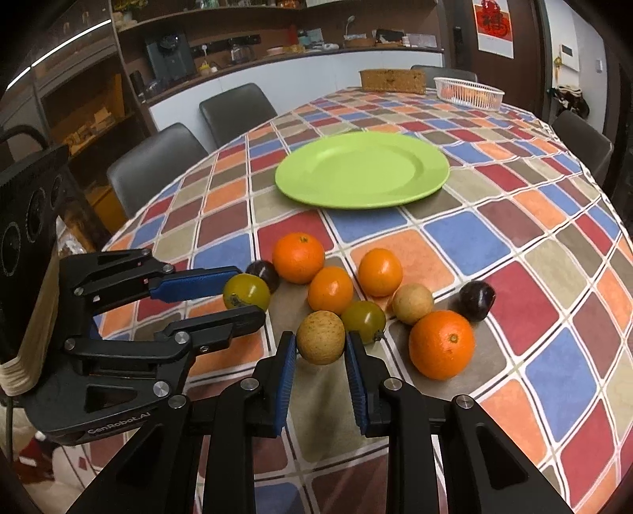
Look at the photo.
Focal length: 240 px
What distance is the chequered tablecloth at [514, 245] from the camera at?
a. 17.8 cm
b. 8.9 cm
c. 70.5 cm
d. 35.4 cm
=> a. 17.8 cm
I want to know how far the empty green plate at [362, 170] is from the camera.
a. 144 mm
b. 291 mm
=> b. 291 mm
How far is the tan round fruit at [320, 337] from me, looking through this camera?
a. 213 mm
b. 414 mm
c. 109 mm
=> c. 109 mm
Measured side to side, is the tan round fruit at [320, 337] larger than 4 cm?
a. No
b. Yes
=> a. No
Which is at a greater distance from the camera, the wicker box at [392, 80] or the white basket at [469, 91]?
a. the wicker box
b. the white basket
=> a. the wicker box
